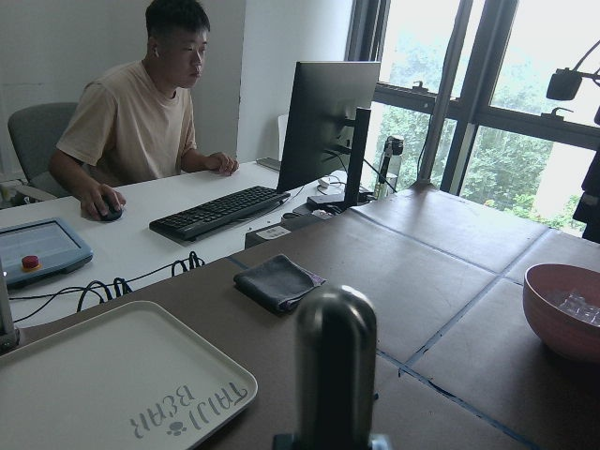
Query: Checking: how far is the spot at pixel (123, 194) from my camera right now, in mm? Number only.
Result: 1337
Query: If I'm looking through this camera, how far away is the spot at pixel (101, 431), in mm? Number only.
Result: 469
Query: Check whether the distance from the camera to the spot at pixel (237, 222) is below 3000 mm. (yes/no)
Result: Yes
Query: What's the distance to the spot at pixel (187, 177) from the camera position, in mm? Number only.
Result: 1539
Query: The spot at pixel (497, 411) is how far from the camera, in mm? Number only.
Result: 556
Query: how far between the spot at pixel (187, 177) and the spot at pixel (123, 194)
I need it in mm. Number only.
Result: 260
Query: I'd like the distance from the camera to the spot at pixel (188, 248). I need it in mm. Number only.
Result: 1074
